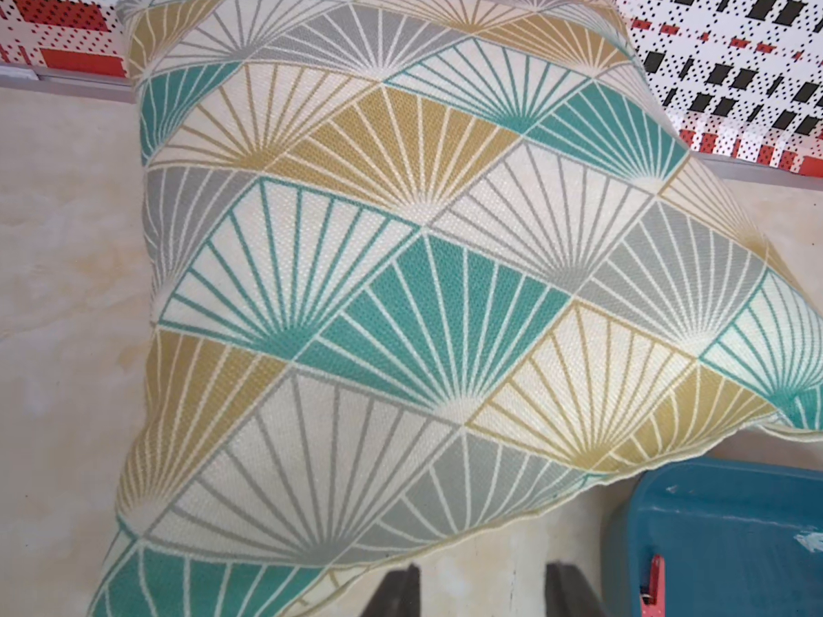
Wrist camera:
### If the pillow at (474,308) stays put, does the red clothespin need a nudge closer to the camera or farther from the camera to meet it?
closer

### In which vertical direction, as seen in the image, should the gripper move to get farther from the red clothespin?
up

### For the red clothespin to come in line with the fixed gripper, does it have to move right? Answer yes or no.
no

### The pillow at (474,308) stays where it is. Does the red clothespin need to be moved left or right to reach it?
left

